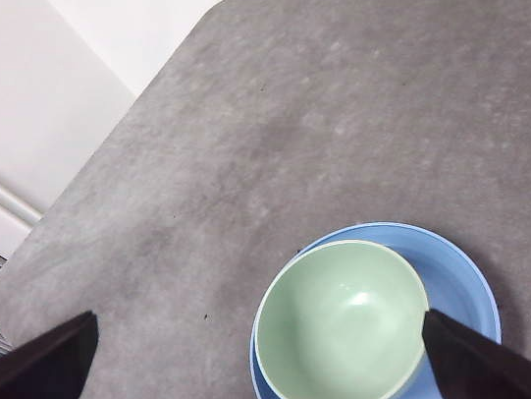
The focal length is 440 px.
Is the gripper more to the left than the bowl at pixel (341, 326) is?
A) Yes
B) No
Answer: A)
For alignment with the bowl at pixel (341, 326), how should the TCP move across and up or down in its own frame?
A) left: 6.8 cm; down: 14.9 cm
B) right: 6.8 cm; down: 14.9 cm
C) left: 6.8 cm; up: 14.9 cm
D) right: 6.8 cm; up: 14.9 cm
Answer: B)
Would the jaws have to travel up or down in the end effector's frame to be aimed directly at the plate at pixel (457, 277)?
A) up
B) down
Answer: B)
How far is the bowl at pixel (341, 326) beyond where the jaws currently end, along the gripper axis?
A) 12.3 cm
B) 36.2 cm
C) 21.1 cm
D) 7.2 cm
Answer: C)
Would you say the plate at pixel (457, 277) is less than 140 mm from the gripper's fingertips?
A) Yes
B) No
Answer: B)
